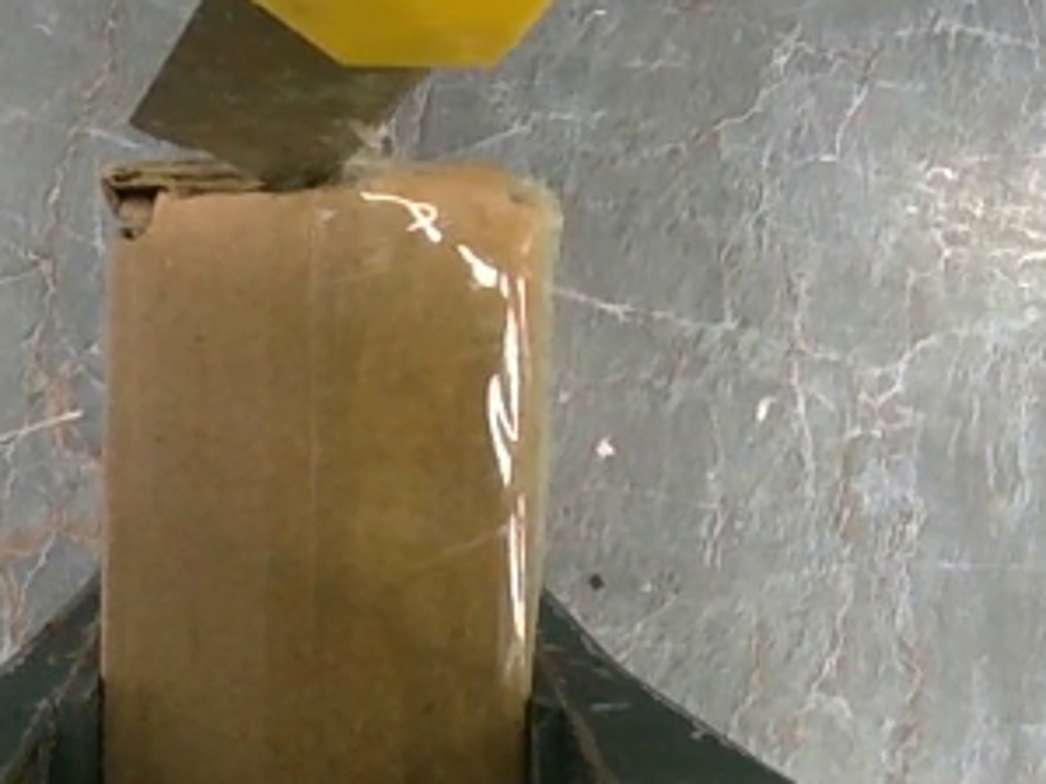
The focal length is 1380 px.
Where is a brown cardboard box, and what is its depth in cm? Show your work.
Position in the image: (327, 376)
Edge pixels: (106, 705), (522, 716)
Size in pixels = sqrt((522 - 106)^2 + (716 - 705)^2) = 416 px
Real size ≈ 3.1 cm
Depth = focal length * real size / size in pixels = 1380 * 3.1 / 416 = 10.3 cm
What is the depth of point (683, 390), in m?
0.225
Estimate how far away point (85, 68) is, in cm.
24.4
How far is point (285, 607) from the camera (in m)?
0.102
